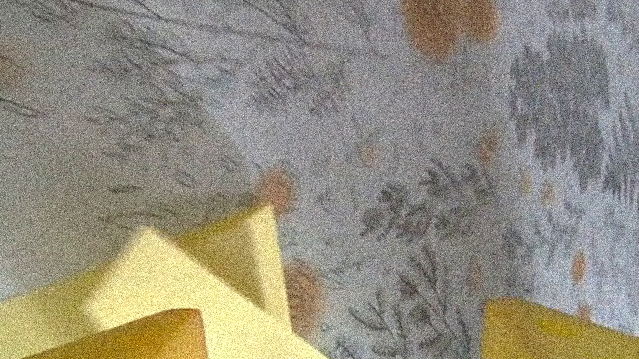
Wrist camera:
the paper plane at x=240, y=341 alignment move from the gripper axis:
left: 0.026 m / down: 0.048 m
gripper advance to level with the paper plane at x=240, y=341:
0.043 m
